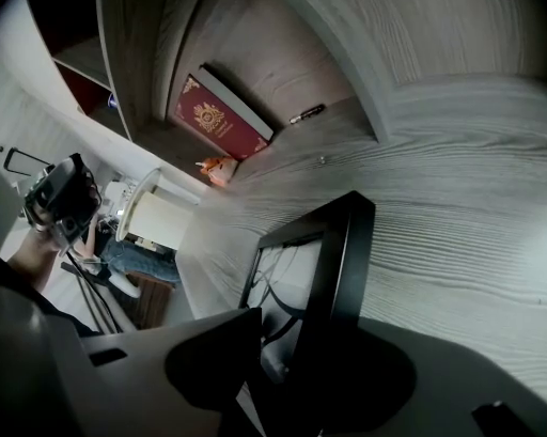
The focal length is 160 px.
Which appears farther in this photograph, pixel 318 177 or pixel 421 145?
pixel 318 177

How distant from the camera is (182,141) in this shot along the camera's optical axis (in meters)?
0.55

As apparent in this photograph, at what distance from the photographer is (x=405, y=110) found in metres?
0.13

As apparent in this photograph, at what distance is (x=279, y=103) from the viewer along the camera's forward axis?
0.985ft

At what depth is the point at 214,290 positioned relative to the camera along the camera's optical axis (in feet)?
0.85

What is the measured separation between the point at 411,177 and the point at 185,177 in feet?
4.98

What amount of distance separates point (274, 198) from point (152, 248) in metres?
1.88

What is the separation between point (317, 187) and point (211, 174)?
37.0 cm

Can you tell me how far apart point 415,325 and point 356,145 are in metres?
0.18

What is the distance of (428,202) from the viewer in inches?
3.38

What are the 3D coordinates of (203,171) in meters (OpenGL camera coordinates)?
(-0.221, 0.149, -0.492)

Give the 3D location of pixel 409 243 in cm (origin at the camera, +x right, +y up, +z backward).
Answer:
(9.2, -1.5, -8.6)

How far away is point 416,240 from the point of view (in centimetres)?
8.3

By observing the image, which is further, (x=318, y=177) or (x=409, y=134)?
(x=318, y=177)

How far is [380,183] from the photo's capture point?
0.403ft

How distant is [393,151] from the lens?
0.12m

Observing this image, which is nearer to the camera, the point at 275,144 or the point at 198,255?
the point at 275,144
